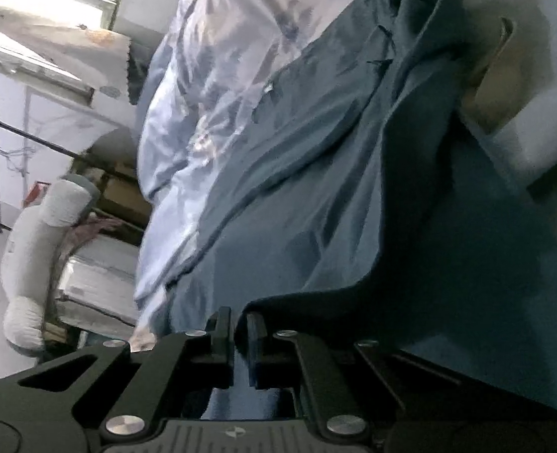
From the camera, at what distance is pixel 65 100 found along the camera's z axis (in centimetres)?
146.5

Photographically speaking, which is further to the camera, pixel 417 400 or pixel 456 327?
pixel 456 327

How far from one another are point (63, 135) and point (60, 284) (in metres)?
0.813

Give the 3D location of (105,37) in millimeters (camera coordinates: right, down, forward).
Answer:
(-625, -712, 1167)

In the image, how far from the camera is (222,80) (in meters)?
0.787

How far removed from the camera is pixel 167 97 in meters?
0.992

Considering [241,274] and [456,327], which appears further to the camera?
[241,274]

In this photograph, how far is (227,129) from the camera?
0.785m

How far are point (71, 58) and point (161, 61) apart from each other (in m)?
0.370

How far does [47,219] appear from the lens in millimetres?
1288

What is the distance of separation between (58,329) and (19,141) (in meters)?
1.019

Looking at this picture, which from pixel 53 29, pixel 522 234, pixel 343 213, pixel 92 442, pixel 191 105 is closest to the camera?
pixel 92 442

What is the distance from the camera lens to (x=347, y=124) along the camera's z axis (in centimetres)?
30.7

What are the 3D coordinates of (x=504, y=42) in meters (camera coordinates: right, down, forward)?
(0.127, -0.099, 0.161)

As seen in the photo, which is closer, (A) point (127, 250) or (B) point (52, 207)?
(B) point (52, 207)

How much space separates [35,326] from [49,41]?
1.109 m

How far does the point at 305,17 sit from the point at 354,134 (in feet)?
1.386

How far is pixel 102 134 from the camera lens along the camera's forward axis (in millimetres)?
1617

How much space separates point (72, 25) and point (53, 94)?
0.438 metres

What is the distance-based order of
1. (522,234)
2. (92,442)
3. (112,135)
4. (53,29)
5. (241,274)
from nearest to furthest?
(92,442)
(522,234)
(241,274)
(53,29)
(112,135)

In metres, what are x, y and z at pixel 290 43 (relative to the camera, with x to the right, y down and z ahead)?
(0.028, -0.329, 0.624)

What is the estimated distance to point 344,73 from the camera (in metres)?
0.368

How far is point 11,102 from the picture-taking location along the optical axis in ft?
4.736
